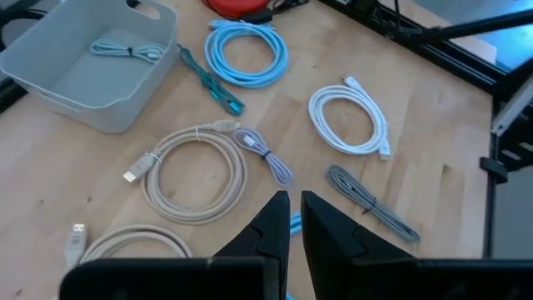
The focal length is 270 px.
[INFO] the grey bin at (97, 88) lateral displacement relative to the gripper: Left by 27 cm
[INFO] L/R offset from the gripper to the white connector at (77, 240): Left by 24 cm
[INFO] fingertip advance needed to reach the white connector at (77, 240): 17 cm
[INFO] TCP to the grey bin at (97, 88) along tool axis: 31 cm
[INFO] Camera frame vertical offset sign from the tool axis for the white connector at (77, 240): Down
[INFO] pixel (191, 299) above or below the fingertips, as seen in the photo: Below
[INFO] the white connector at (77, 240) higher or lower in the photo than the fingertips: Lower
